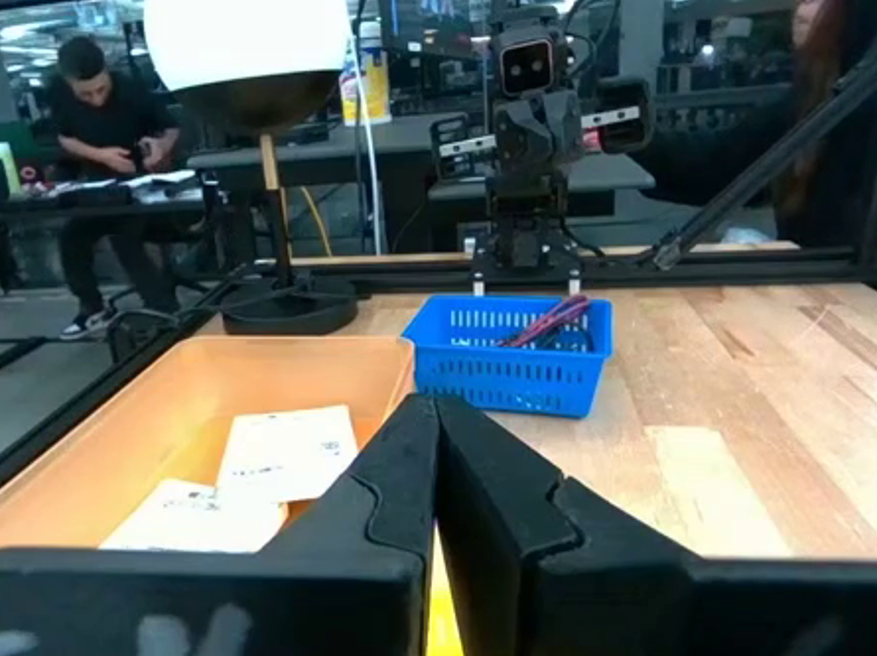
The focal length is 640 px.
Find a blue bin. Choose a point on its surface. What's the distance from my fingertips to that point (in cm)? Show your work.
Where the fingertips would meet: pixel (421, 425), depth ≈ 11.0 cm
Blue bin: pixel (525, 379), depth ≈ 46.2 cm
Ahead = object depth - fingertip depth = 46.2 - 11.0 = 35.2 cm
Right of the fingertips ≈ 10.7 cm
Down from the fingertips ≈ 2.8 cm
Distance = √(ahead² + right² + down²) = √(35.2² + 10.7² + 2.8²) = 36.9 cm
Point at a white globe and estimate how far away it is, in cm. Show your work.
Position in the image: (245, 10)
Edge pixels: (146, 42), (345, 42)
Apparent size = 345 - 146 = 199 px
Real size ≈ 18.8 cm
Depth = focal length × real size / apparent size = 640 × 18.8 / 199 = 60.5 cm
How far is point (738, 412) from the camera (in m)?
0.455
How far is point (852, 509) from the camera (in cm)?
35.1
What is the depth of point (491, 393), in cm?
47.5
